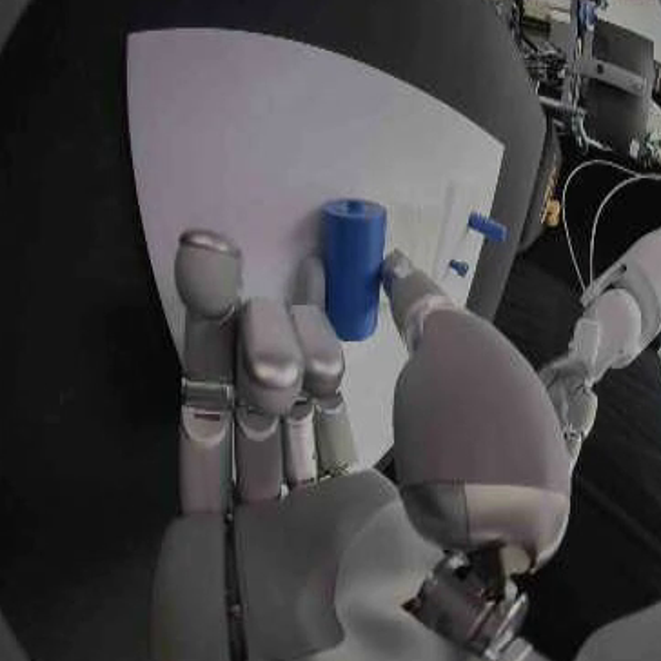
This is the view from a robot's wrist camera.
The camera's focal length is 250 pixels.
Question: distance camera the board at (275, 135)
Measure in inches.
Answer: 3.8 inches.

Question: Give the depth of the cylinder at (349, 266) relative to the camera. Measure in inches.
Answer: 4.9 inches.

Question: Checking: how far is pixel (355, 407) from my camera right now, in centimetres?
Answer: 23.8 centimetres.

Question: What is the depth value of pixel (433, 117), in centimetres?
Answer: 14.6 centimetres.

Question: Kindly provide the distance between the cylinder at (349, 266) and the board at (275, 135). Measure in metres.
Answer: 0.064 metres.

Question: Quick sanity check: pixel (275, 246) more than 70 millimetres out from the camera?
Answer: Yep.

